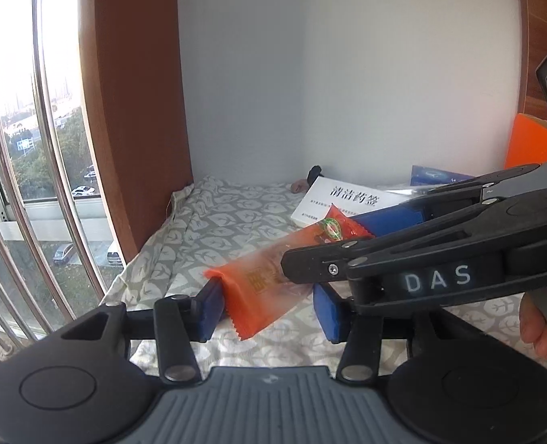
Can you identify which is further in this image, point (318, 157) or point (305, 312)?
point (318, 157)

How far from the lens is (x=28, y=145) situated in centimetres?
50.5

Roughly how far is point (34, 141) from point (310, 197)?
622mm

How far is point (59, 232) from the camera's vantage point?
0.64 m

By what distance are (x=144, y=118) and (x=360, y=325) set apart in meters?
0.26

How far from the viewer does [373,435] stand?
42mm

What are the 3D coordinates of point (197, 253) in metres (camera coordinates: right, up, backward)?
(-0.076, -0.031, -0.290)

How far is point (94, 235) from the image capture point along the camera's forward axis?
0.66 m

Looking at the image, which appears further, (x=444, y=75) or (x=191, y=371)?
(x=444, y=75)

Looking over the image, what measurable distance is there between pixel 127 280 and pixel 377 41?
0.41 meters

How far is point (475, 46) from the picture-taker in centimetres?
31.4

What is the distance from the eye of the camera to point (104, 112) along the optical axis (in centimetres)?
18.1

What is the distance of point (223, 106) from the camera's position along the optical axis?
0.41m

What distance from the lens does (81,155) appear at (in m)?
0.55

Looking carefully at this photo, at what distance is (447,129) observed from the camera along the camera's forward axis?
0.40 m

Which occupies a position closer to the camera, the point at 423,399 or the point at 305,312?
the point at 423,399

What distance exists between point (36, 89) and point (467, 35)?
756mm

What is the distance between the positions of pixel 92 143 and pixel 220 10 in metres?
0.28

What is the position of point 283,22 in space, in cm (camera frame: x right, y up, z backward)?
(1.5, 26.7, -33.8)

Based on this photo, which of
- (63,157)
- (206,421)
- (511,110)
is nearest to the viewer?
(206,421)

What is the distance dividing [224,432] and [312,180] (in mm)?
378

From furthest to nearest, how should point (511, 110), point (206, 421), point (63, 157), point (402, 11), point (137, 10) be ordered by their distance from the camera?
point (63, 157)
point (511, 110)
point (402, 11)
point (137, 10)
point (206, 421)

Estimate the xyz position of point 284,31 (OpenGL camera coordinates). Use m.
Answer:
(0.016, 0.255, -0.345)
